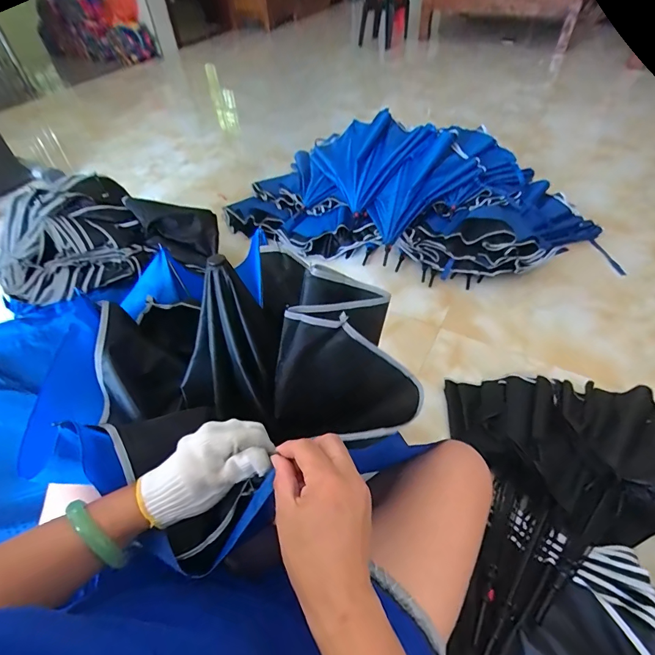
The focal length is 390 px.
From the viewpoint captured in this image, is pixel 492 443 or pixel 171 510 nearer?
pixel 171 510

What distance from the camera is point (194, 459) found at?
36.3 centimetres

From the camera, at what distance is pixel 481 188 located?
145.8cm

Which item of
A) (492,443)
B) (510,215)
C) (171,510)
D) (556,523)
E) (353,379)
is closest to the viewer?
(171,510)

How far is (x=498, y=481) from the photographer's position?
2.763 ft

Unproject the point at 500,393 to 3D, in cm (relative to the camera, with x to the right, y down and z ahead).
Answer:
(44.1, 16.8, 100.3)

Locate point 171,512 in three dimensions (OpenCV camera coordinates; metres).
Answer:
(-0.145, 0.172, 0.364)

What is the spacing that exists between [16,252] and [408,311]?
119.7 centimetres

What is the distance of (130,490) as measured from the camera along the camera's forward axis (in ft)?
1.244

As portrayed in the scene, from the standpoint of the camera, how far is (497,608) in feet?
2.111

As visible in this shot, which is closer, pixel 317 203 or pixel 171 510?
pixel 171 510

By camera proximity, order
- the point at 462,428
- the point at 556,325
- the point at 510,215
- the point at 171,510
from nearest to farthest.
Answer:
the point at 171,510, the point at 462,428, the point at 556,325, the point at 510,215

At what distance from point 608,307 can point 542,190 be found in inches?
19.78

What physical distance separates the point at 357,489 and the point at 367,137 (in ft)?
4.896

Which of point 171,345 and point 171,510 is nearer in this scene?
point 171,510

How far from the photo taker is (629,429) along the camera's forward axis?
3.021 feet

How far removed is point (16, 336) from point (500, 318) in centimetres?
138.6

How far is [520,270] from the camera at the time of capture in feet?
4.381

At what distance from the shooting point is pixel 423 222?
142.3cm

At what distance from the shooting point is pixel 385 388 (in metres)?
0.509

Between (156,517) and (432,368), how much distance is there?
2.967 ft

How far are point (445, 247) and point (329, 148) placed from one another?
691 millimetres

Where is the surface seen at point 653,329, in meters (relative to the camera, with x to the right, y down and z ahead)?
(0.999, 0.005, 1.205)
